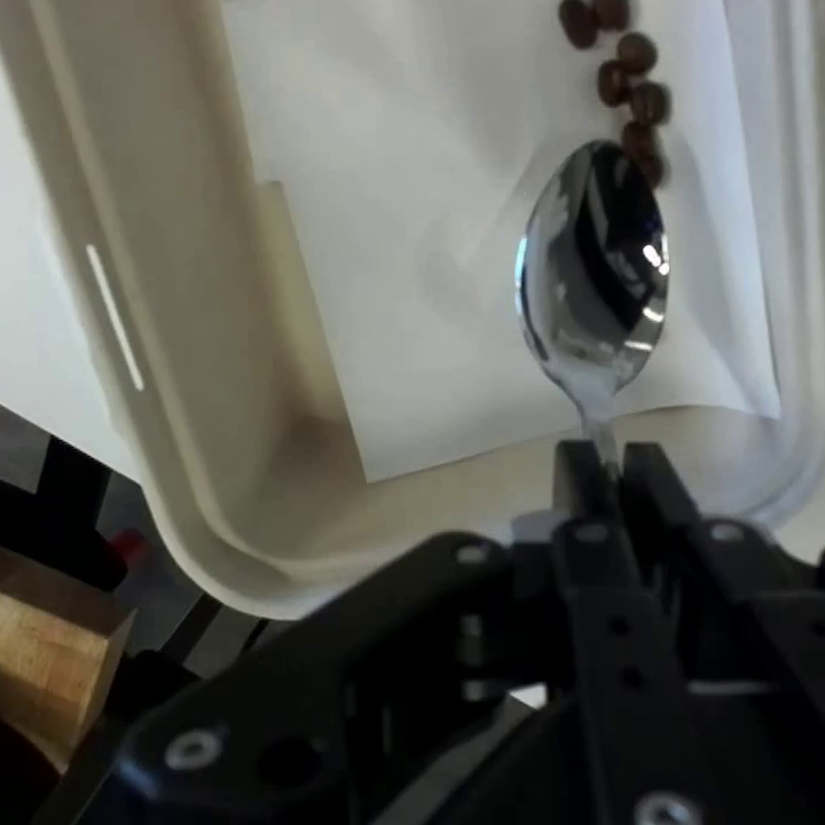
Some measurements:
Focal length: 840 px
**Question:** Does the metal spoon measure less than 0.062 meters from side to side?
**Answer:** Yes.

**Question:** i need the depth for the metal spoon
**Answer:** 0.178 meters.

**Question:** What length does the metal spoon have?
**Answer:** 0.057 meters.

